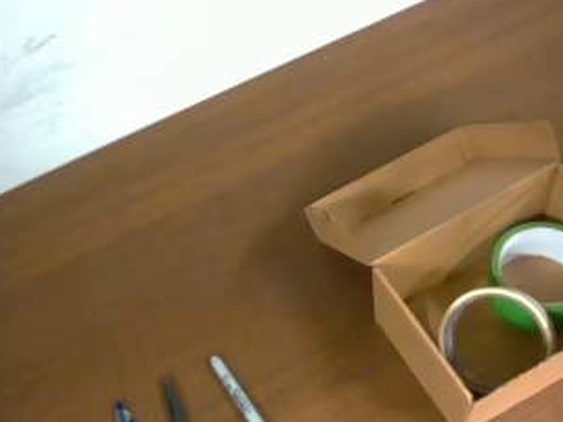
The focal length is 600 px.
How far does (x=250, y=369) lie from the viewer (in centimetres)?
57.2

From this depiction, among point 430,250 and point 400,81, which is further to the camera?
point 400,81

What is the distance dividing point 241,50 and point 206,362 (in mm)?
395

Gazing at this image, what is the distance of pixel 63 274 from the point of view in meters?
0.670

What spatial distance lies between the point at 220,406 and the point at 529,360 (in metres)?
0.282

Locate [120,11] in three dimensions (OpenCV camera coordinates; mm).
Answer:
(-177, -216, 656)

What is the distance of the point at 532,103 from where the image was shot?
0.702 metres

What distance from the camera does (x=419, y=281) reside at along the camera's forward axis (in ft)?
1.849

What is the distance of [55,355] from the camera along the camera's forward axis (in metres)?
0.613

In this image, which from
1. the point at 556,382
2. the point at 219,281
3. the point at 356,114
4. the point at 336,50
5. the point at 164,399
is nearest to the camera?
the point at 556,382

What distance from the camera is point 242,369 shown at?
0.572m

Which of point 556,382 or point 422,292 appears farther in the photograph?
point 422,292

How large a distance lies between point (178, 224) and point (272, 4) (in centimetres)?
28.7

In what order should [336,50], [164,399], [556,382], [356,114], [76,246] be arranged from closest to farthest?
[556,382] < [164,399] < [76,246] < [356,114] < [336,50]

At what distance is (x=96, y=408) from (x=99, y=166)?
0.318m

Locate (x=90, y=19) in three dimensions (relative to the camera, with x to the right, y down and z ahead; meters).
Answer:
(-0.207, -0.206, 0.646)

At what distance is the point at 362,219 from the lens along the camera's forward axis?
63.2 cm

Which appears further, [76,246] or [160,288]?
[76,246]

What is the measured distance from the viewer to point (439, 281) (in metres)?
0.582

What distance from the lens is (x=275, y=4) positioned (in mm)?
736

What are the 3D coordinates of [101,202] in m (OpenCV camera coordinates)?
(-0.221, -0.010, 0.720)

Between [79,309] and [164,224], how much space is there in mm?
135

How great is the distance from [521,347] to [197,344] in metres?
0.306
